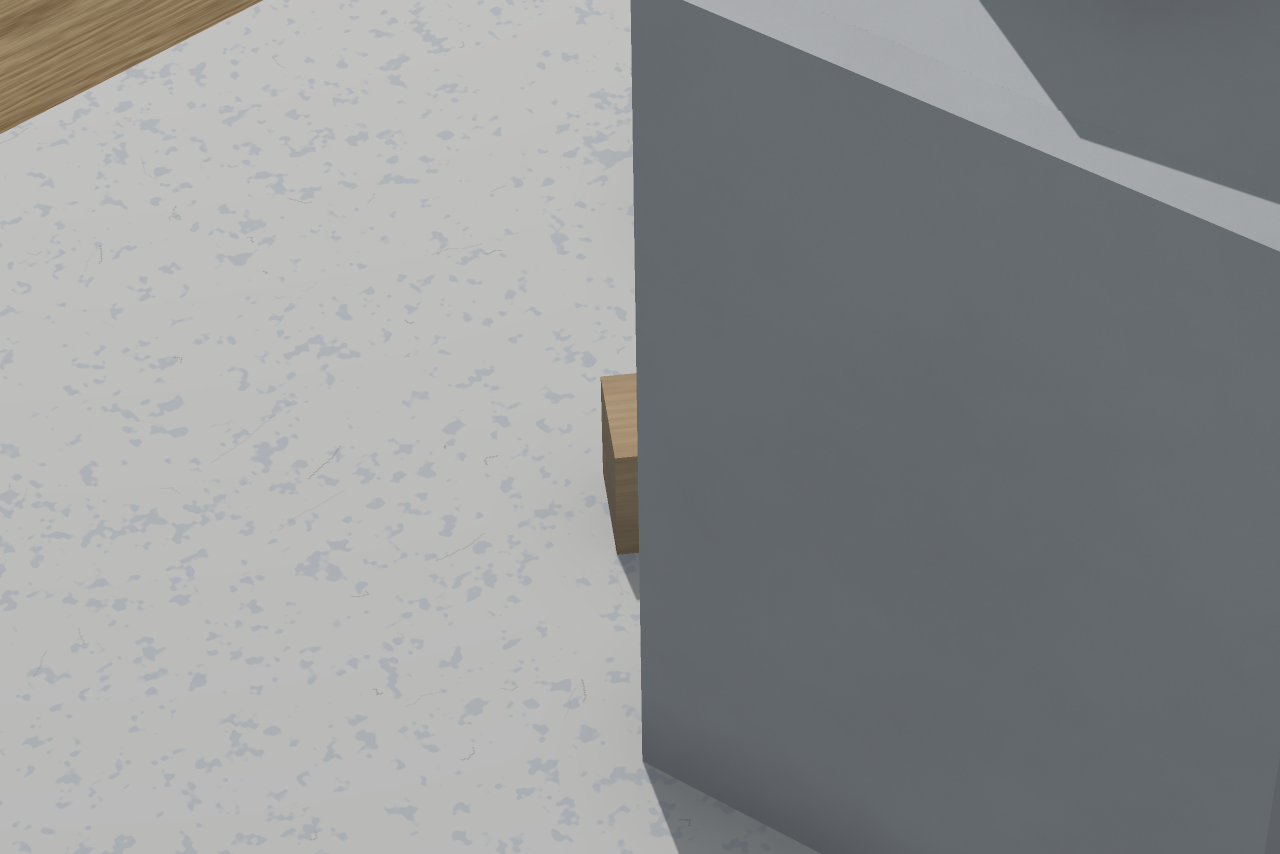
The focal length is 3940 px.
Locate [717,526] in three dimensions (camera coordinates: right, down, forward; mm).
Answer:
(23, 29, 1145)

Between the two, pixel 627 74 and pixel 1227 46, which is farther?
pixel 627 74

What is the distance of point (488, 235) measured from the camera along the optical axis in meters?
1.419

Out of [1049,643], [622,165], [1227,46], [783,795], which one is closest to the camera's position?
[1227,46]

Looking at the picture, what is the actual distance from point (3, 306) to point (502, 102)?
205mm

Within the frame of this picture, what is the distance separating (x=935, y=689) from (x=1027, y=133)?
21.4 centimetres

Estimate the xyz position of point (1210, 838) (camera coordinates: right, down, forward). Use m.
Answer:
(0.159, 0.115, 1.099)

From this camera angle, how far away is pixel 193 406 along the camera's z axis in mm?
1359

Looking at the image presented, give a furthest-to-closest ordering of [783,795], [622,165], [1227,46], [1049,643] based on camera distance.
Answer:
[622,165] → [783,795] → [1049,643] → [1227,46]

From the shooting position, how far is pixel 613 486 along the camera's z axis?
4.242 ft

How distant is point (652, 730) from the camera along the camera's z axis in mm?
1230

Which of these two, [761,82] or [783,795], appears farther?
[783,795]

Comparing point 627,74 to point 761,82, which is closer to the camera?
point 761,82

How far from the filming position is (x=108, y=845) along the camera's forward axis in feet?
4.010

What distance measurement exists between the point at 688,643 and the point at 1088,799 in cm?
13.8

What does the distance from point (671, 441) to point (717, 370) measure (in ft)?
0.132

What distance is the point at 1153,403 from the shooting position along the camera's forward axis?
39.54 inches

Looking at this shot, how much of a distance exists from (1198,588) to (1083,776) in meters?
0.099

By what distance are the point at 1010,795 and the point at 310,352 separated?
0.350m

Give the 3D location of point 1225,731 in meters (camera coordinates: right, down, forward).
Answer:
(0.158, 0.082, 1.067)

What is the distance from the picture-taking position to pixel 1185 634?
1052 mm

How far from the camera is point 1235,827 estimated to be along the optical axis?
3.575ft

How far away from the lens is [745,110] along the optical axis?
3.371ft
